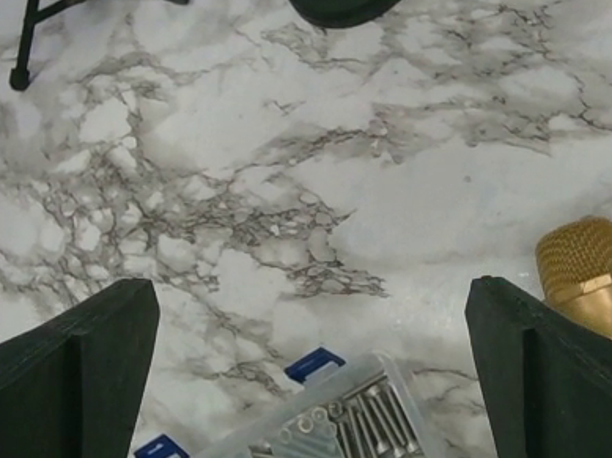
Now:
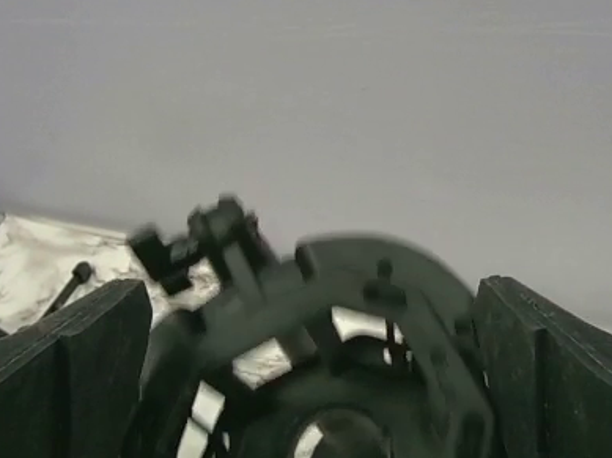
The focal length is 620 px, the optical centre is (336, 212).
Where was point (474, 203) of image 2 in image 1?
out of view
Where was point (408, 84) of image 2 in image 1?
out of view
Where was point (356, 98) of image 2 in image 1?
out of view
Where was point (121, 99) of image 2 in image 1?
out of view
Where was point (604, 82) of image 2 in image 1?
out of view
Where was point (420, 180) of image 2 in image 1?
out of view
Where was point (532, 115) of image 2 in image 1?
out of view
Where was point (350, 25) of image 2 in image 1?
out of view
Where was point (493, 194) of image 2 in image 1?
out of view
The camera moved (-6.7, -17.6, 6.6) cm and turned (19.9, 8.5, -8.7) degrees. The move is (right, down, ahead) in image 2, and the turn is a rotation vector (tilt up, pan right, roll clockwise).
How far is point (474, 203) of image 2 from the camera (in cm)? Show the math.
Same point in image 1: out of view, so can't triangulate
Depth: about 36.3 cm
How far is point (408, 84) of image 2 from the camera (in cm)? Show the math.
Same point in image 1: out of view, so can't triangulate
Depth: about 30.6 cm
